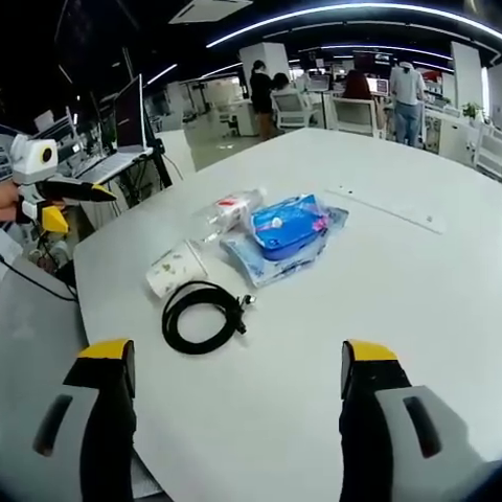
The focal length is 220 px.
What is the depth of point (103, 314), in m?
0.33
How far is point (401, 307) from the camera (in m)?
0.22
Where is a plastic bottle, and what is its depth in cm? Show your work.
Pixel: (213, 220)
Edge pixels: (217, 200), (235, 225)
Apparent size = √((235 − 217)² + (225 − 200)²) = 31 px
True size ≈ 5.7 cm
Depth = focal length × true size ÷ apparent size = 220 × 5.7 ÷ 31 = 40.5 cm
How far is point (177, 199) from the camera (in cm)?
61.3
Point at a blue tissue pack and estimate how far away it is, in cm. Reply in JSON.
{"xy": [288, 225], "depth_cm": 37.3}
